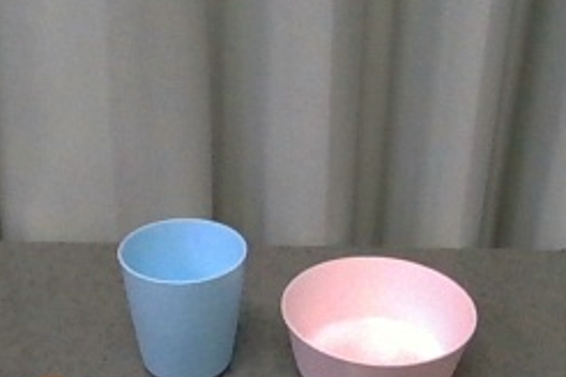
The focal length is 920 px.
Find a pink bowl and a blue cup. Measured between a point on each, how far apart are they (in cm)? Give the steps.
Pink bowl: pixel (383, 327), depth ≈ 61.3 cm
Blue cup: pixel (182, 260), depth ≈ 58.8 cm
Gap in the image plane ≈ 13.9 cm
Depth gap = 61.3 - 58.8 = 2.5 cm
Total distance = √(gap in the image plane² + depth gap²) = √(13.9² + 2.5²) = 14.1 cm
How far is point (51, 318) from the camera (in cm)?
63.6
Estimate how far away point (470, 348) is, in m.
0.604
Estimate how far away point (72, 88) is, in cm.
66.9
